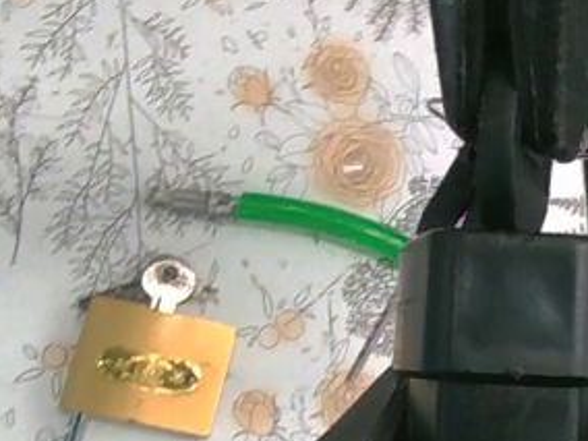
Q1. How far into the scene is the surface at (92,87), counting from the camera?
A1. 15.9 inches

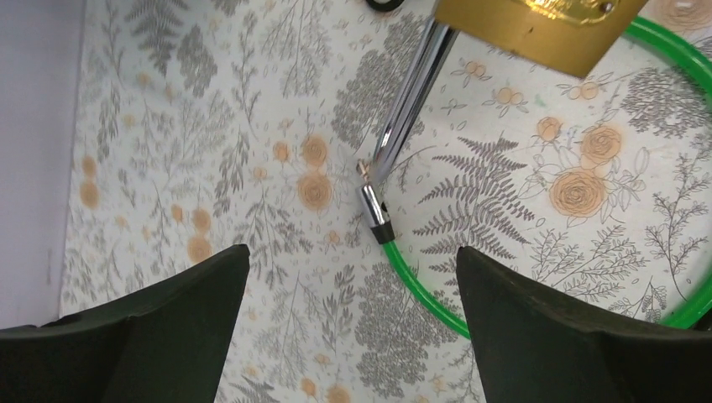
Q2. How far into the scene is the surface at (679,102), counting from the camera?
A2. 10.2 inches

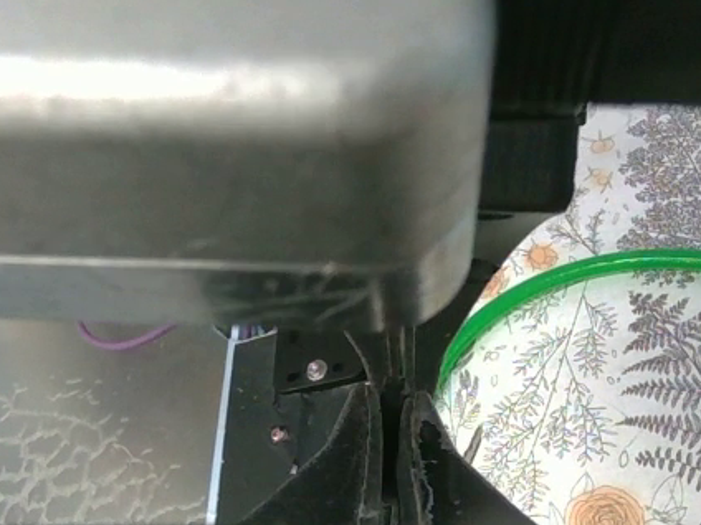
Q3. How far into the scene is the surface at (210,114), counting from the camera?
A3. 1.4 inches

